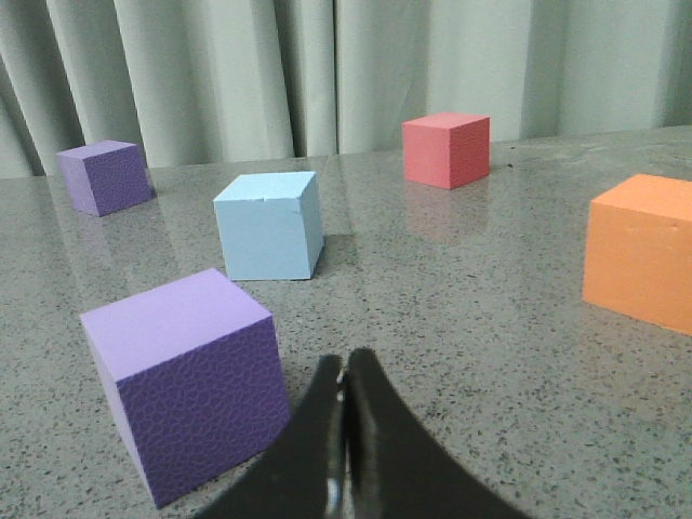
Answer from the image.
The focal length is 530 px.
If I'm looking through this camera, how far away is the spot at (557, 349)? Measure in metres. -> About 0.272 metres from the camera.
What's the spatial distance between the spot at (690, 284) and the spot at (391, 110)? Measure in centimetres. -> About 48.5 centimetres.
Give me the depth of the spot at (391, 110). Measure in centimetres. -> Looks like 69.3 centimetres.
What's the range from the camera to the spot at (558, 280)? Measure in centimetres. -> The camera is 33.7 centimetres from the spot at (558, 280).
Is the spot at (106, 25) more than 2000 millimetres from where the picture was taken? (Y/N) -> N
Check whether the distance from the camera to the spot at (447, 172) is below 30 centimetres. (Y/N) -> N
